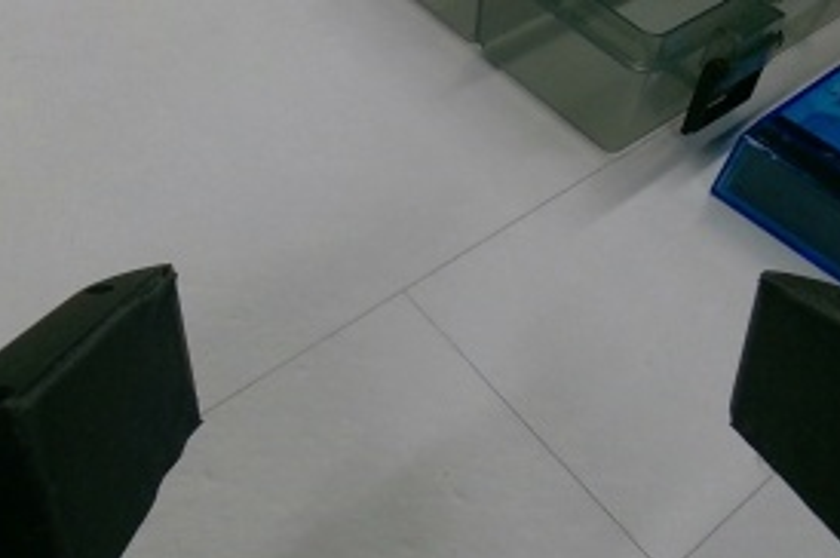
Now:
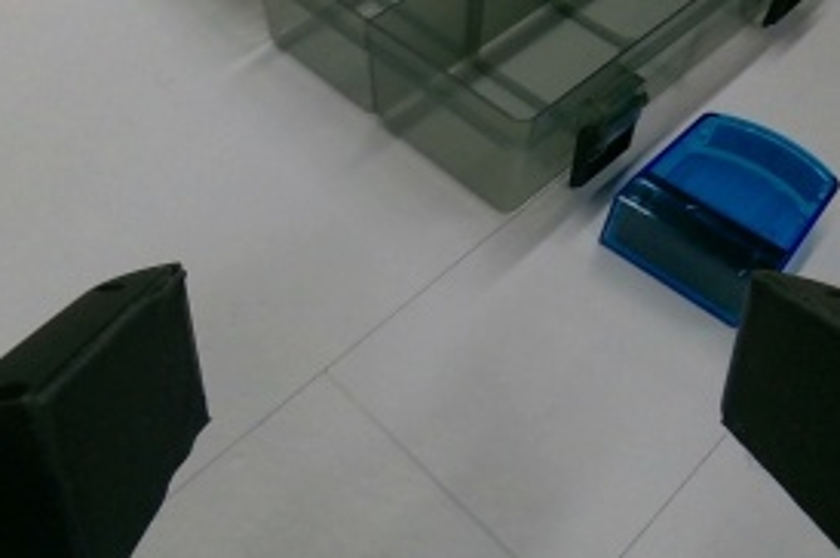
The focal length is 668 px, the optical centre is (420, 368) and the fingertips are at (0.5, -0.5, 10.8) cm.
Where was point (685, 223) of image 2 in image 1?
[820, 171]
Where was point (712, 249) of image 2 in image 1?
out of view
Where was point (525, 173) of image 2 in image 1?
[642, 104]
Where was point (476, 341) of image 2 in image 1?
[571, 277]
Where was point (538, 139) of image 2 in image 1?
[665, 60]
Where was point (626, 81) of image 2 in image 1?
[764, 12]
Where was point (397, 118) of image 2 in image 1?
[499, 48]
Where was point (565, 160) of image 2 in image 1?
[683, 101]
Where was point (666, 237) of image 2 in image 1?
[794, 187]
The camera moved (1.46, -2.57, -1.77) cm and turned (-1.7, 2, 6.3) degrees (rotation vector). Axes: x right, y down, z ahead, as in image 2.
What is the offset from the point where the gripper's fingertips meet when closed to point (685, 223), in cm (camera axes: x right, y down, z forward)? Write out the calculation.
In image 1: (820, 171)
Lens distortion: small
Corrected for the turn = (820, 171) rotated by (1.7, -2, -6.3) degrees = (768, 112)
Disparity in y = 112 − 223 = -111 px
Pixels from centre = 112 − 368 = -256 px
Depth = (focal length × move down − pixels from centre × move ahead) / disparity = (668 × (-2.57) − (-256) × (-1.77)) / (-111) = (-1716.76 − 453.12) / (-111) = -2169.88 / (-111) = 19.5 cm
Right of the camera = (x − centre x) × depth / focal length = (685 − 420) × 19.5 / 668 = 7.7 cm
Down from the camera = (y − centre y) × depth / focal length = (223 − 368) × 19.5 / 668 = -4.2 cm
Offset = (right, down, depth) − fingertips = (7.7, -4.2, 19.5) − (0.5, -0.5, 10.8) = (7.2, -3.7, 8.7) cm
Between the fingers? no
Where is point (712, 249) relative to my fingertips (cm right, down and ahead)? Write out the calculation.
In image 1: out of view, so can't triangulate
Estimated depth ≈ 18.9 cm
Right of the camera = (x − centre x) × depth / focal length = (712 − 420) × 18.9 / 668 = 8.3 cm
Down from the camera = (y − centre y) × depth / focal length = (249 − 368) × 18.9 / 668 = -3.4 cm
Offset = (right, down, depth) − fingertips = (8.3, -3.4, 18.9) − (0.5, -0.5, 10.8) = (7.8, -2.9, 8.1) cm
Between the fingers? no
